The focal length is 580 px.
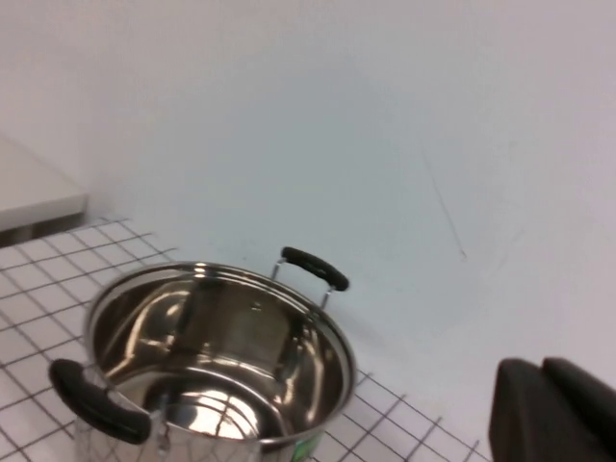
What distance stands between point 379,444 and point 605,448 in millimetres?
555

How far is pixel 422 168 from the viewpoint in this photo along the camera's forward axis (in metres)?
0.605

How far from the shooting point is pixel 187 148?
76.5cm

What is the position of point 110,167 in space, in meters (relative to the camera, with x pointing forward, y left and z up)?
(0.848, 0.283, 0.109)

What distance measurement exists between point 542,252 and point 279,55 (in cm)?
34.9

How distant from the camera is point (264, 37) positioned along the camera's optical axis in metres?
0.659

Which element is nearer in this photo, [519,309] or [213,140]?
[519,309]

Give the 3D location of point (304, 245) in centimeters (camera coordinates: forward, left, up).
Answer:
(71.4, 0.2, -0.3)

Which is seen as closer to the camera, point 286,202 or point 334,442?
point 334,442

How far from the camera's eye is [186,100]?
2.437 ft

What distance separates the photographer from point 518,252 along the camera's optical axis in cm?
57.7

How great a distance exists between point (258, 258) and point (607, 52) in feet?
1.474

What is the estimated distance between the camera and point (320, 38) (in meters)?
0.622

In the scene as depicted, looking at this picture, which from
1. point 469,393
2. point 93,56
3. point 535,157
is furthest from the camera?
point 93,56

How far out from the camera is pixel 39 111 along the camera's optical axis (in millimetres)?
889

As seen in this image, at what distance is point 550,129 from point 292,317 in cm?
28.9

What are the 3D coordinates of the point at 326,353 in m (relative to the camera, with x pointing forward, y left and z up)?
(0.536, -0.019, -0.101)

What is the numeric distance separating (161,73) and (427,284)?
0.427m

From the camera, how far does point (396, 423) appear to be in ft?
2.111

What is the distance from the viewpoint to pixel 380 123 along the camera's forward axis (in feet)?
2.014

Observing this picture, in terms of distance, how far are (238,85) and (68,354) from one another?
0.355 m

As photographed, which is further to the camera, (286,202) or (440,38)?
(286,202)

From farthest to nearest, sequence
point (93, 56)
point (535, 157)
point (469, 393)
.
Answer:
point (93, 56) → point (469, 393) → point (535, 157)
